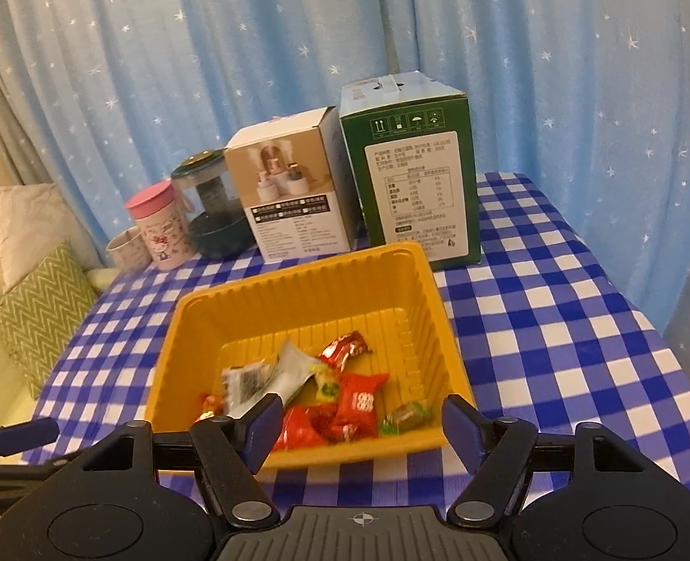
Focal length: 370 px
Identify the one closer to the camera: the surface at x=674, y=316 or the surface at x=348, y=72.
the surface at x=348, y=72

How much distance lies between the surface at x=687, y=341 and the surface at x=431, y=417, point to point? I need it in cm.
96.8 centimeters

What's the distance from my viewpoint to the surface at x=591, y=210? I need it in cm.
64.4 centimeters

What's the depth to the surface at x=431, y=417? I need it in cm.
28.7 centimeters

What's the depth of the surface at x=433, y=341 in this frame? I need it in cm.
29.9 centimeters

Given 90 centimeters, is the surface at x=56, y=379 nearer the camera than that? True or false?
true

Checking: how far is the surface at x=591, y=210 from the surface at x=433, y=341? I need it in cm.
58.3 centimeters

